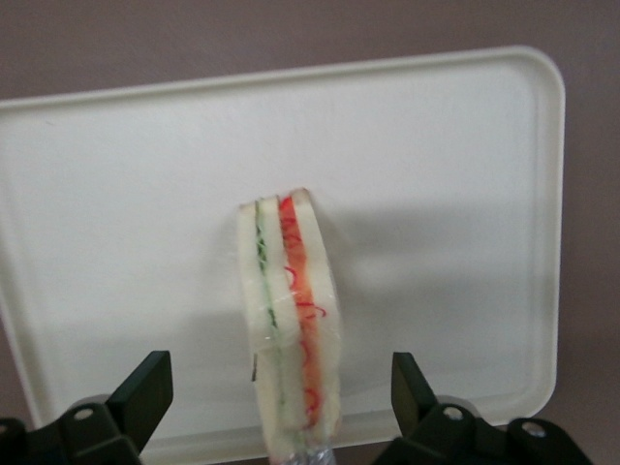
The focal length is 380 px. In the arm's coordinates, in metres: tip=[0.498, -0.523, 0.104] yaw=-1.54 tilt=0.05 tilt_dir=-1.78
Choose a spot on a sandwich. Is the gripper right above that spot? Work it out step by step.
Sandwich: at (291, 330)
Going straight down, the gripper lands at: (286, 327)
Offset right in the picture ≈ 0.003 m
Offset up in the picture ≈ -0.002 m
Picture right, in the arm's axes = (cos(yaw), sin(yaw)) = (cos(-1.54), sin(-1.54)) = (0.031, -1.000)
Picture up, in the arm's axes = (-sin(yaw), cos(yaw)) = (1.000, 0.031)
Move = offset right × picture right + offset up × picture up = 0.003 × (0.031, -1.000) + (-0.002) × (1.000, 0.031) = (-0.002, -0.003) m
Target = tip + move = (0.498, -0.523) + (-0.002, -0.003) = (0.496, -0.526) m
Length of the move = √((-0.002)² + (-0.003)²) = 0.004 m
Lined up (within 0.02 m)? 0.004 < 0.02, so yes
